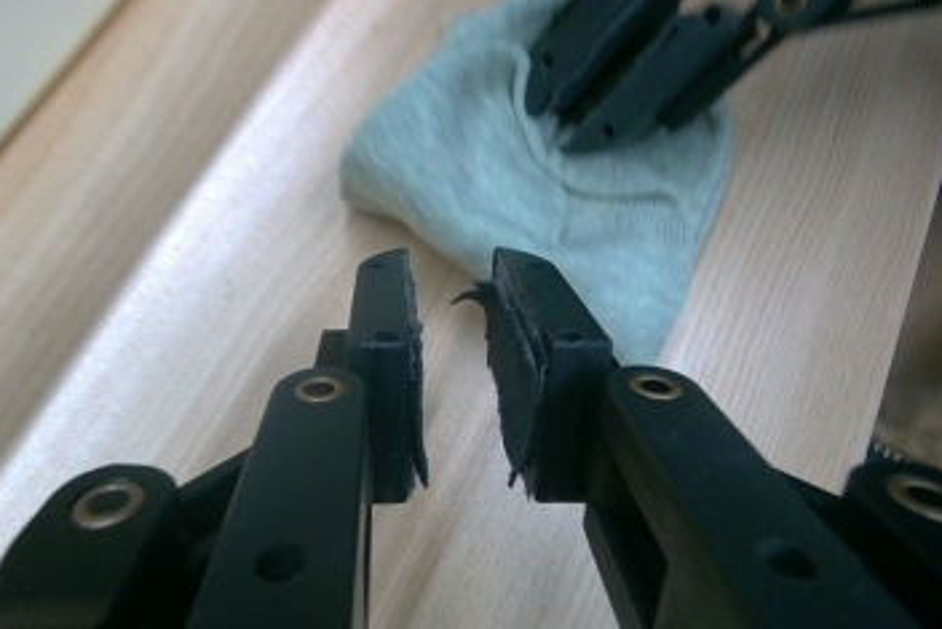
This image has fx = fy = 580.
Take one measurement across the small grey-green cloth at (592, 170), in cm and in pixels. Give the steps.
True size ≈ 7.1 cm
Opposite edges: (421, 70), (702, 235)
Apparent size = sqrt((702 - 421)^2 + (235 - 70)^2) = 326 px
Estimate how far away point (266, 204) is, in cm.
14.1
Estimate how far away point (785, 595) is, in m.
0.04
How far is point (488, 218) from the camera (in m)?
0.11
